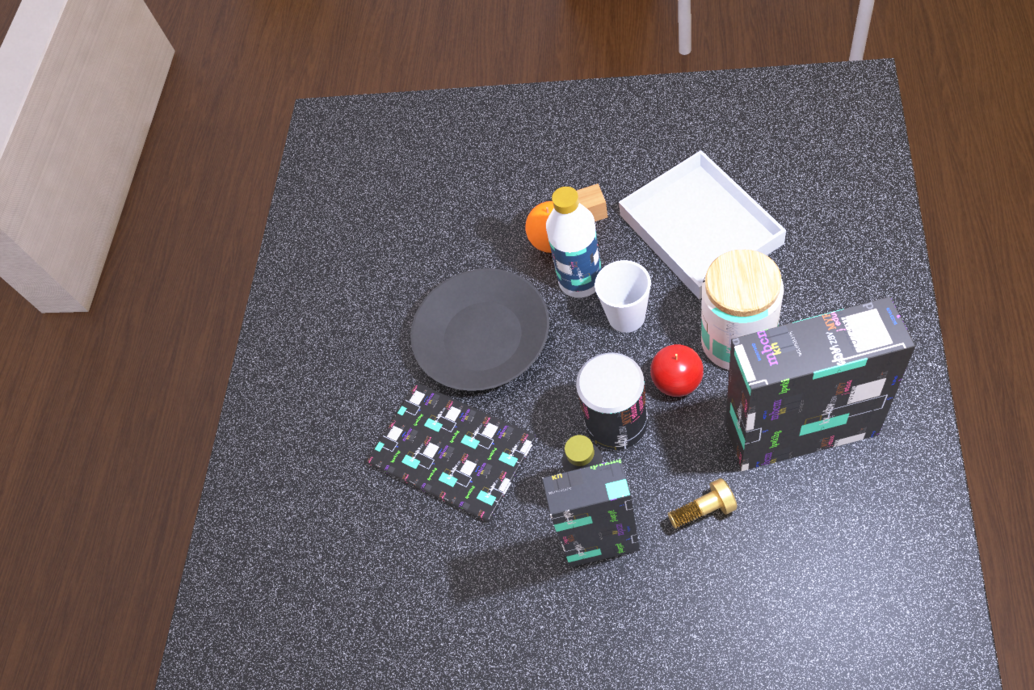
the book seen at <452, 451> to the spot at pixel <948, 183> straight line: 1.3 m
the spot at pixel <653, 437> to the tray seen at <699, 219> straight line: 0.3 m
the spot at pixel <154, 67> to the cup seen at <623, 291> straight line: 1.7 m
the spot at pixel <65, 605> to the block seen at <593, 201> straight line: 1.3 m
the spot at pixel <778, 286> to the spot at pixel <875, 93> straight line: 0.5 m
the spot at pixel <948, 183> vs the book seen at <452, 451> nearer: The book seen at <452, 451>
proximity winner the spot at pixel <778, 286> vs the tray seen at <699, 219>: The spot at pixel <778, 286>
